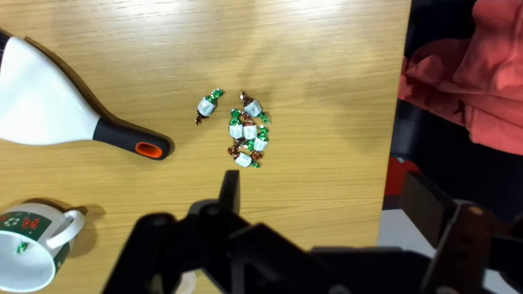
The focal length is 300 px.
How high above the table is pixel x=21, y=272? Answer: 62 millimetres
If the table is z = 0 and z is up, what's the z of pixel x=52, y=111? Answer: 33 millimetres
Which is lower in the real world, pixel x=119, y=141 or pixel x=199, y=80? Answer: pixel x=199, y=80
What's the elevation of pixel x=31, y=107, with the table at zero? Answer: 32 millimetres
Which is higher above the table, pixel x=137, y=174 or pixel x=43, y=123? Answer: pixel x=43, y=123
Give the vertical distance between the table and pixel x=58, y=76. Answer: 27 millimetres
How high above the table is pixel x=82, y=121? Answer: 34 millimetres
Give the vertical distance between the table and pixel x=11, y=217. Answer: 58 millimetres
